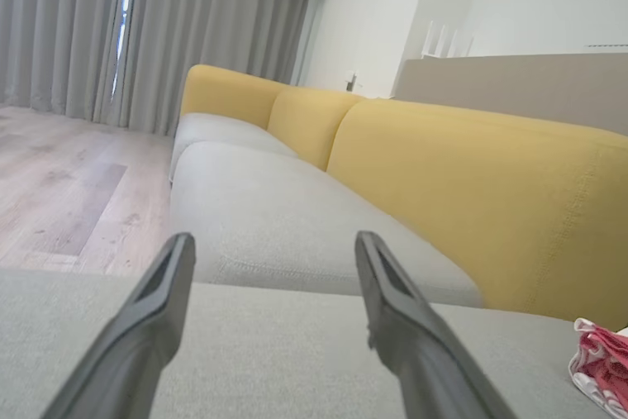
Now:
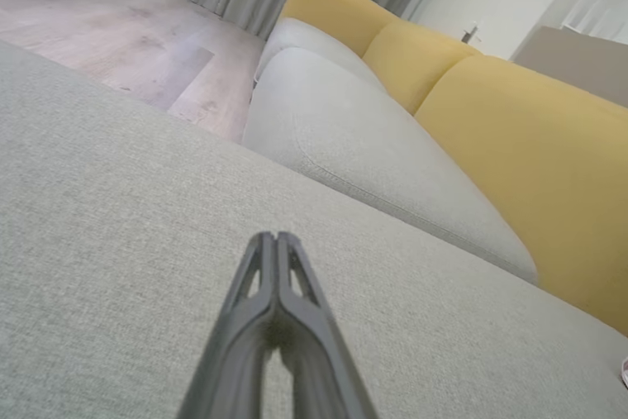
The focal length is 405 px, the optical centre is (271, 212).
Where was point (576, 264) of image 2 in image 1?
[508, 267]
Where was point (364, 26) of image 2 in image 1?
[260, 100]
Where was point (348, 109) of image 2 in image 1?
[256, 191]
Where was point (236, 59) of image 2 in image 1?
[150, 164]
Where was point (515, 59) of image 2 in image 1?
[395, 96]
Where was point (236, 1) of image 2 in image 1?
[137, 110]
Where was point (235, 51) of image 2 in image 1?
[148, 156]
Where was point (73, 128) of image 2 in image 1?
out of view
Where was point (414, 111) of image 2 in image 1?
[325, 166]
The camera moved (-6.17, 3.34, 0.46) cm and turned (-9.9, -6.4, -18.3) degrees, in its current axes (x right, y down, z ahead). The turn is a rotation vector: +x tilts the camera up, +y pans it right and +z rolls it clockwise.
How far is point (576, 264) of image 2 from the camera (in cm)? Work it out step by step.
Same point in image 1: (508, 267)
Lens distortion: too large to triangulate
Depth by eye ≈ 74.5 cm
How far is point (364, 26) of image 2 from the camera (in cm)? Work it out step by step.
Same point in image 1: (260, 100)
Lens distortion: small
With the camera's turn undone = (260, 100) rotated by (9.9, 6.4, 18.3) degrees = (356, 30)
Parallax in x = 356 - 364 = -8 px, too small to triangulate
Depth by eye ≈ 257.1 cm
